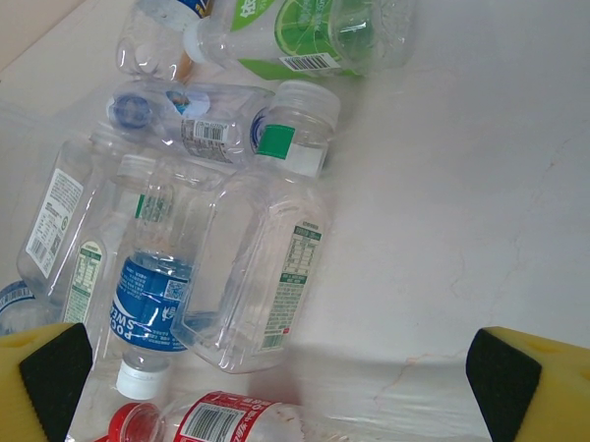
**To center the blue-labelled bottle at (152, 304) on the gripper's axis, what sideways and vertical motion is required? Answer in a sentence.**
To line the gripper up with the blue-labelled bottle at (152, 304) in its own frame, it should move 7.6 centimeters to the left and 8.8 centimeters down.

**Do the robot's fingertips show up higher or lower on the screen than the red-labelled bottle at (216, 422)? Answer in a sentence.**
In the photo, the robot's fingertips appear higher than the red-labelled bottle at (216, 422).

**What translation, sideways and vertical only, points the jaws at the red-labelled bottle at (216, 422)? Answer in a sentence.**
It needs 3.1 centimeters to the left and 11.5 centimeters down.

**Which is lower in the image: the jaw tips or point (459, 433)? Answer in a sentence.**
In the image, point (459, 433) appears lower than the jaw tips.

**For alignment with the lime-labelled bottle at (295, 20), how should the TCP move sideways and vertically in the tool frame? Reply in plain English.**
0.9 centimeters to the right and 6.9 centimeters up in the gripper's frame.

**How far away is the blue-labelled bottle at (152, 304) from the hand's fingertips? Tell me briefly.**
About 16.3 centimeters from the blue-labelled bottle at (152, 304).

